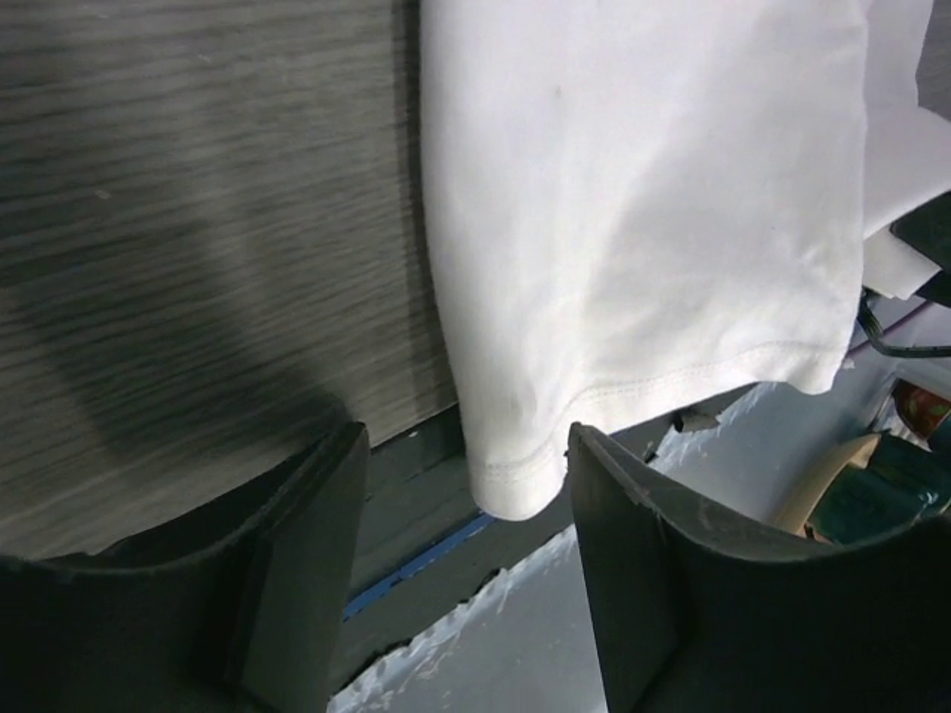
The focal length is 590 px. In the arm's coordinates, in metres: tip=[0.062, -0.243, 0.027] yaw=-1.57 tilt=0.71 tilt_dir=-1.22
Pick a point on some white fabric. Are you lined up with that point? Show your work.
White fabric: pixel (645, 164)
Going straight down, the gripper lands at: (422, 394)
Error right in the image: about 0.072 m
Error up in the image: about 0.051 m
Image right, in the arm's axes = (cos(yaw), sin(yaw)) = (cos(-1.57), sin(-1.57)) = (0.001, -1.000)
Image up, in the arm's axes = (-sin(yaw), cos(yaw)) = (1.000, 0.001)
Move = error right * image right + error up * image up = 0.072 * (0.001, -1.000) + 0.051 * (1.000, 0.001) = (0.051, -0.072) m
New position = tip + move = (0.062, -0.243) + (0.051, -0.072) = (0.113, -0.315) m
Length of the move = sqrt(0.051^2 + (-0.072)^2) = 0.088 m
Lined up (within 0.02 m)? 0.088 >= 0.02, so no
